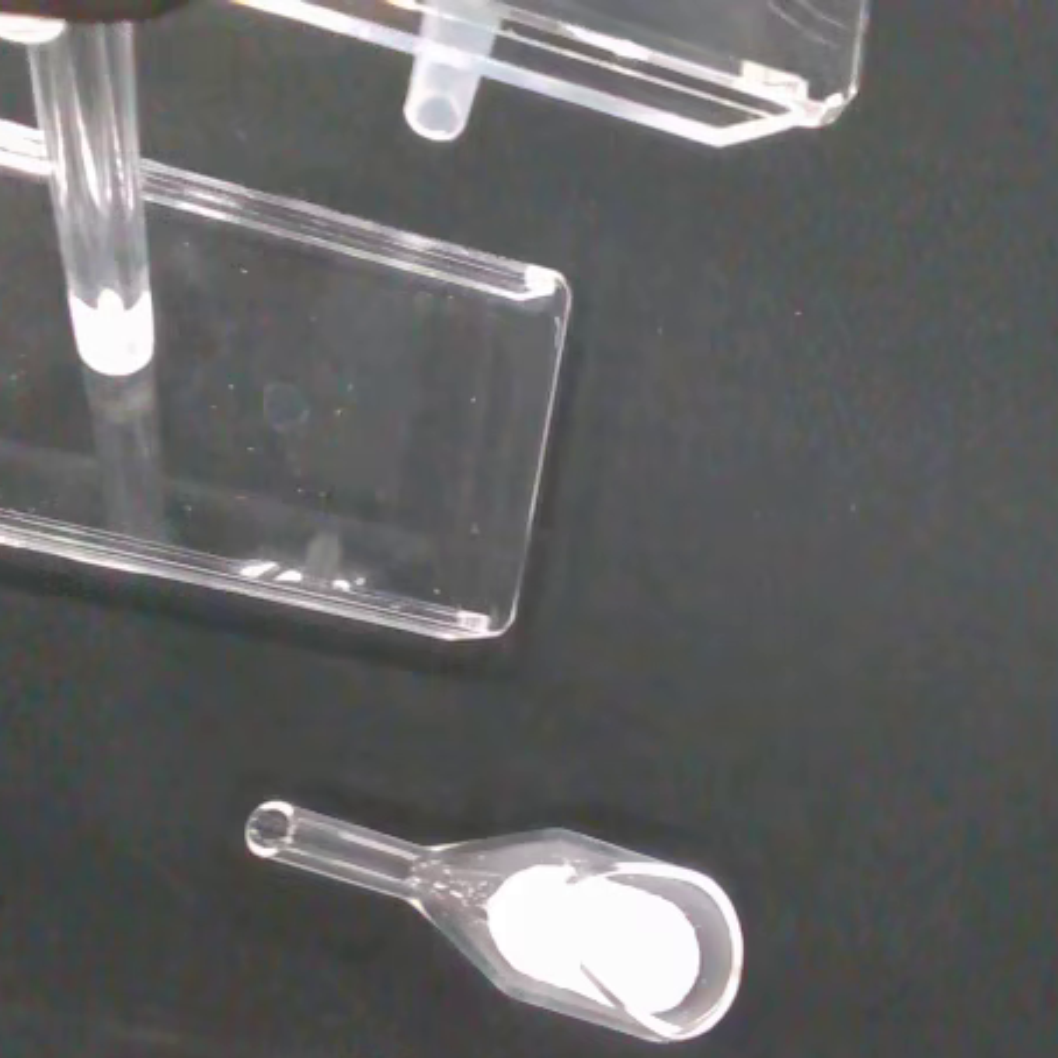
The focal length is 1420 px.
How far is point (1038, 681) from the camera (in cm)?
35.8
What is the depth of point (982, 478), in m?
0.372
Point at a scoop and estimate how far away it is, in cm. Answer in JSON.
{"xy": [590, 930], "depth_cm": 30.2}
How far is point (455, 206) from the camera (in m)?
0.357
